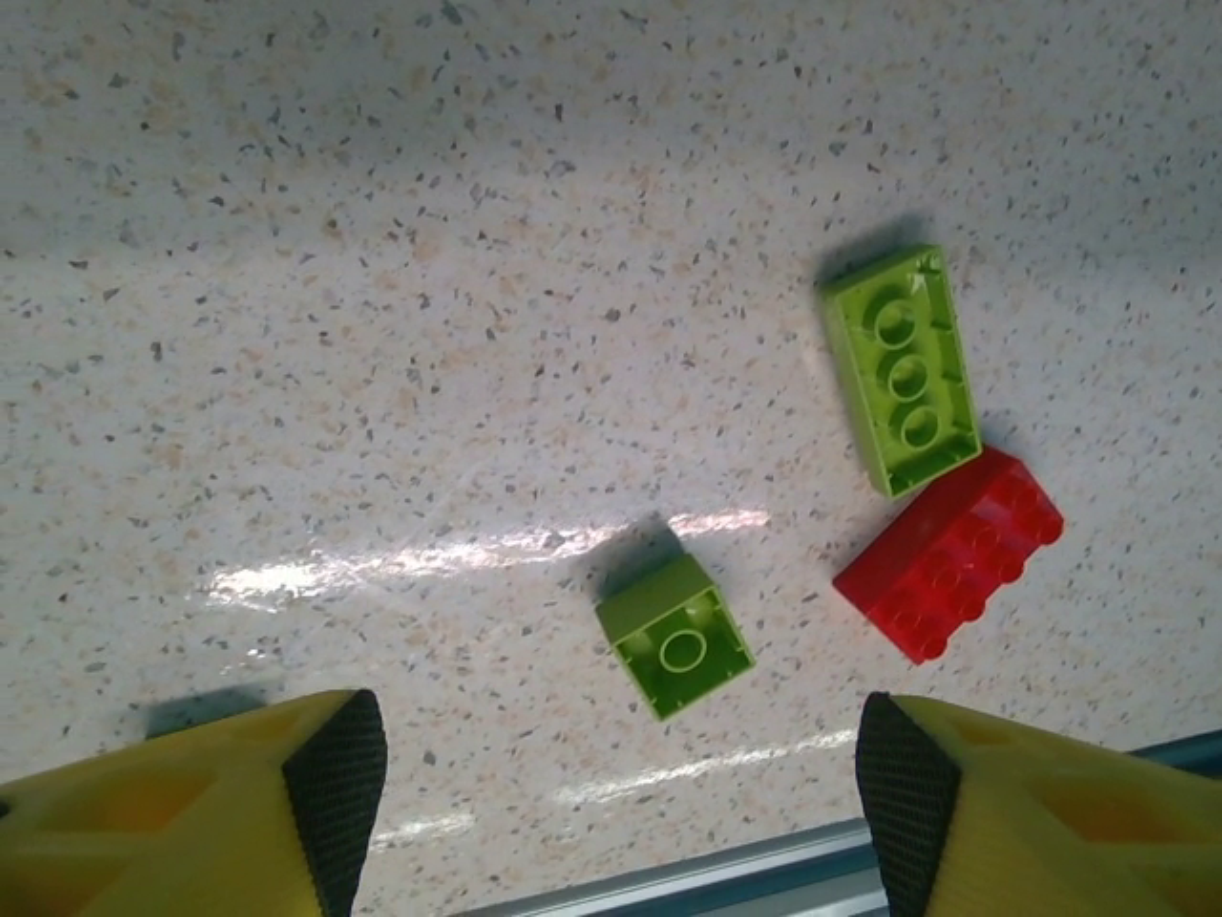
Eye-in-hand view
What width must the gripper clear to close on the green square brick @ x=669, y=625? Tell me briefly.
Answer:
Roughly 1.2 in.
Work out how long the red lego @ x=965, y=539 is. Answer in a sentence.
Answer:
I'd put the red lego @ x=965, y=539 at 2.4 in.
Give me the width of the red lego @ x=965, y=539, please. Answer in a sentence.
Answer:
My estimate is 1.4 in.
